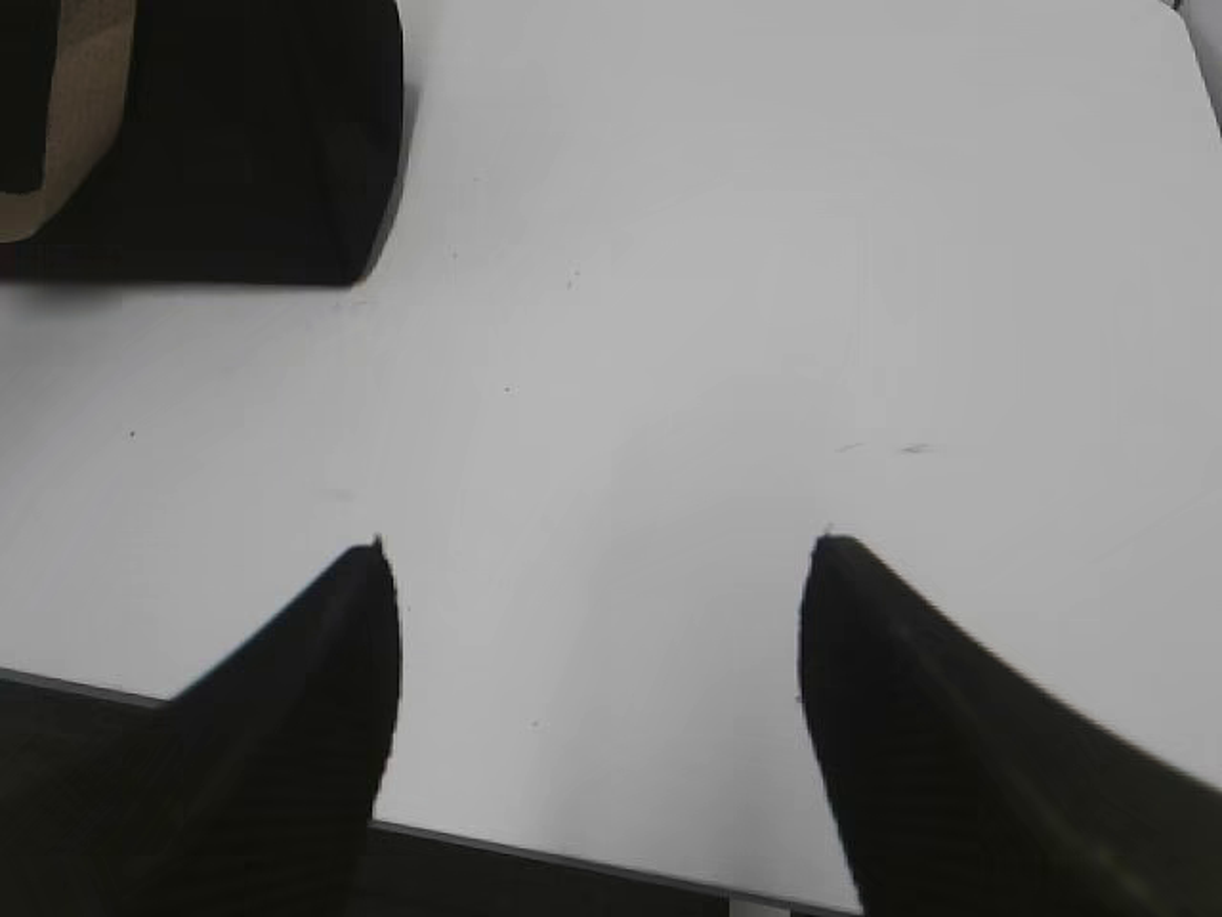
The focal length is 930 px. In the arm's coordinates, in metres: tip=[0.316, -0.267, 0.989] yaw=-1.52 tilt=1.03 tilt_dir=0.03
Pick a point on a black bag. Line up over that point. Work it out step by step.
Black bag: pixel (251, 144)
Spot straight below the gripper: (572, 894)
Gap right in the picture: about -0.130 m
Gap up in the picture: about 0.258 m
Picture right, in the arm's axes = (cos(yaw), sin(yaw)) = (cos(-1.52), sin(-1.52)) = (0.051, -0.999)
Picture up, in the arm's axes = (-sin(yaw), cos(yaw)) = (0.999, 0.051)
Move = gap right * picture right + gap up * picture up = -0.130 * (0.051, -0.999) + 0.258 * (0.999, 0.051) = (0.251, 0.143) m
New position = tip + move = (0.316, -0.267) + (0.251, 0.143) = (0.567, -0.124) m
Length of the move = sqrt(0.251^2 + 0.143^2) = 0.289 m
Lined up before the move (within 0.02 m)? 0.289 >= 0.02, so no
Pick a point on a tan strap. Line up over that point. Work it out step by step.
Tan strap: pixel (67, 106)
Spot straight below the gripper: (572, 894)
Gap right in the picture: about -0.188 m
Gap up in the picture: about 0.247 m
Picture right, in the arm's axes = (cos(yaw), sin(yaw)) = (cos(-1.52), sin(-1.52)) = (0.051, -0.999)
Picture up, in the arm's axes = (-sin(yaw), cos(yaw)) = (0.999, 0.051)
Move = gap right * picture right + gap up * picture up = -0.188 * (0.051, -0.999) + 0.247 * (0.999, 0.051) = (0.237, 0.200) m
New position = tip + move = (0.316, -0.267) + (0.237, 0.200) = (0.553, -0.067) m
Length of the move = sqrt(0.237^2 + 0.200^2) = 0.310 m
Lined up before the move (within 0.02 m)? 0.310 >= 0.02, so no
